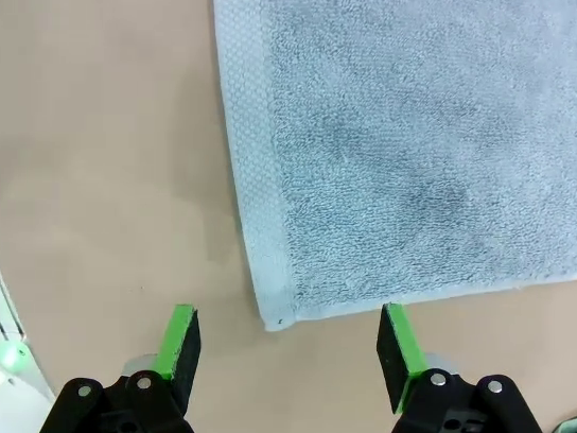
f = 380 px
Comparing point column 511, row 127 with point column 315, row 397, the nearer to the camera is point column 511, row 127.
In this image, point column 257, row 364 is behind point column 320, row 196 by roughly 0.034 metres.
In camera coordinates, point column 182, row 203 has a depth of 0.158 metres.
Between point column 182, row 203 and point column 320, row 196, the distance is 0.058 metres.
